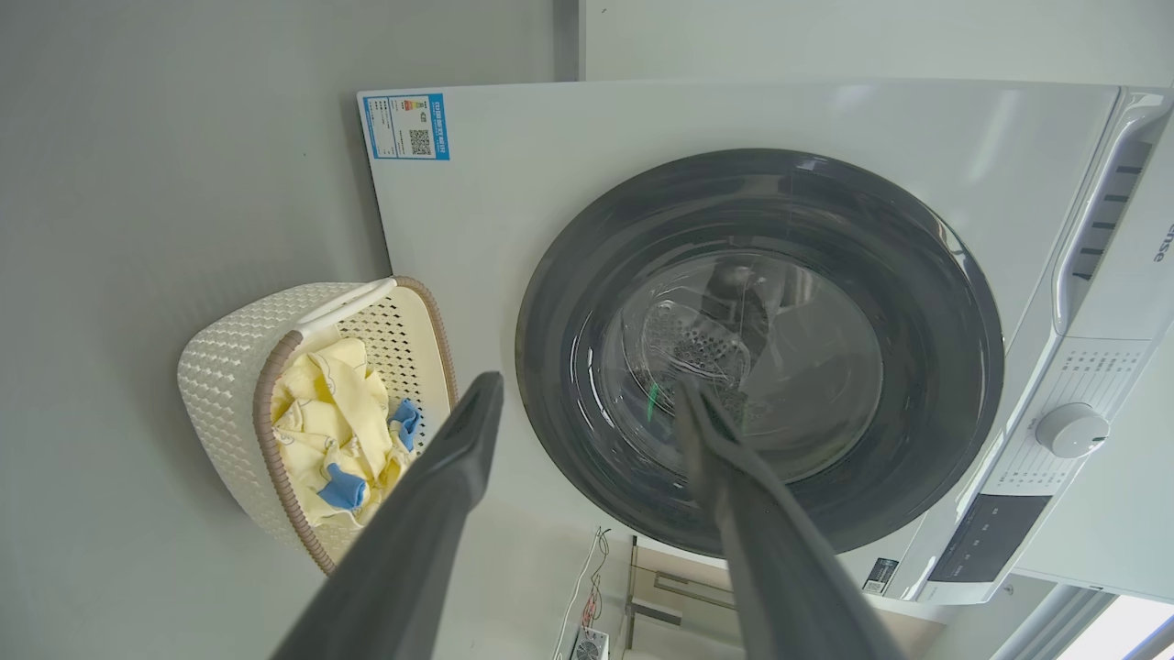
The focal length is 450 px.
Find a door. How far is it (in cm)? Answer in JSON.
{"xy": [570, 302], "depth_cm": 49.3}
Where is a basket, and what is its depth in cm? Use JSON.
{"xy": [221, 366], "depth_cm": 32.9}
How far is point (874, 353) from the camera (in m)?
0.449
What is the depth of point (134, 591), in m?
0.391
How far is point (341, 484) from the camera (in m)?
0.453
